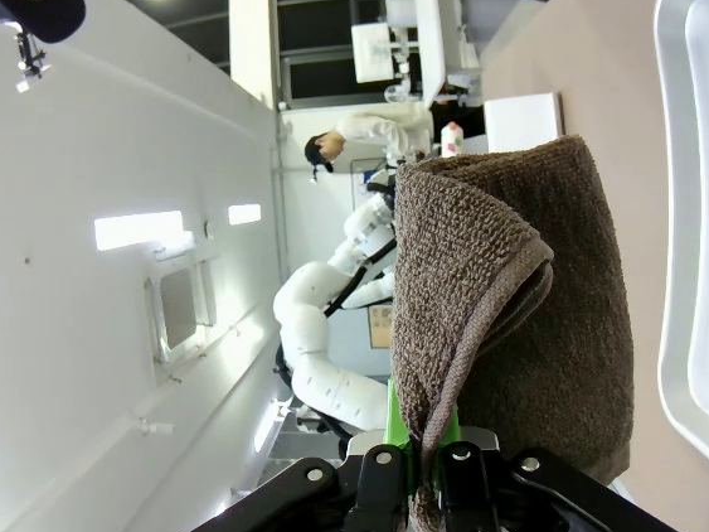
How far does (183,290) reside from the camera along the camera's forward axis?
316.6 cm

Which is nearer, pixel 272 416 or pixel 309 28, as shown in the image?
pixel 272 416

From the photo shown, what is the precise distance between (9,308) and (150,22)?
227.8cm

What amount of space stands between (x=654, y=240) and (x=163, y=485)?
3.017 m

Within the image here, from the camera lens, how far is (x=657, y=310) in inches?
14.43

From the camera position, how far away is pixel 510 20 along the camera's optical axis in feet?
8.638

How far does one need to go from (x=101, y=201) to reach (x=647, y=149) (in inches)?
99.62

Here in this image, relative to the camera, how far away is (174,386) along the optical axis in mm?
2910

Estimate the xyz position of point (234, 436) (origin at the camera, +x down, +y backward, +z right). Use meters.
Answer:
(1.523, -3.809, -1.055)

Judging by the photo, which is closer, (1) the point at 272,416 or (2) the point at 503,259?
(2) the point at 503,259

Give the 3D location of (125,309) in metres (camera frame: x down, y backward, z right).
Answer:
(0.252, -2.434, -1.327)

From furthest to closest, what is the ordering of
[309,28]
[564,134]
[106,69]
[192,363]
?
[309,28] → [192,363] → [106,69] → [564,134]

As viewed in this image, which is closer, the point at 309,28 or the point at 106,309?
the point at 106,309

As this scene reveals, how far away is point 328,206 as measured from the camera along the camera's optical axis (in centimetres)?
614.8

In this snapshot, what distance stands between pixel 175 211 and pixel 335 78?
12.901 feet

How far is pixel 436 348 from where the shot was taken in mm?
116

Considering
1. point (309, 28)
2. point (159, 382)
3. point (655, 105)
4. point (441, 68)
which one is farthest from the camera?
point (309, 28)

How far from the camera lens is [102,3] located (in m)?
2.119

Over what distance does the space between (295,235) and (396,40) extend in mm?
2833

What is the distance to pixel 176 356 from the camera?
9.864ft

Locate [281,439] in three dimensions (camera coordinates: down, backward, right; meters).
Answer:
(1.812, -4.536, -0.751)

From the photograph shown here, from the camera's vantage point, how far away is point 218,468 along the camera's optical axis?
3.402 m

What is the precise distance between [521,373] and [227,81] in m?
4.818
